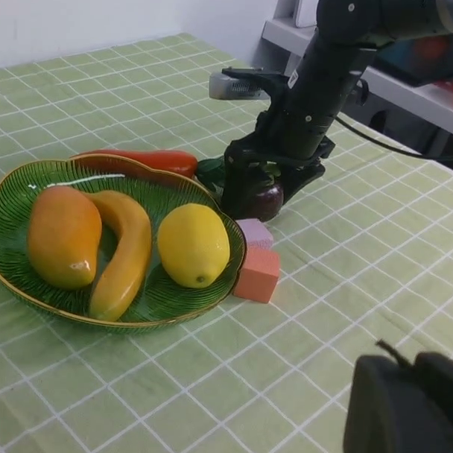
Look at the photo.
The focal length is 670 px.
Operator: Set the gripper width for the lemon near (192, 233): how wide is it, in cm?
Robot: ~6.2 centimeters.
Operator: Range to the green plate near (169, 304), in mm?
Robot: ~589 millimeters.
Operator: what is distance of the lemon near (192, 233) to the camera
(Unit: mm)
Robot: ~583 millimeters.
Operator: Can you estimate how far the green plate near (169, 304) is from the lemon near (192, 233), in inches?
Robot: ~2.6 inches.
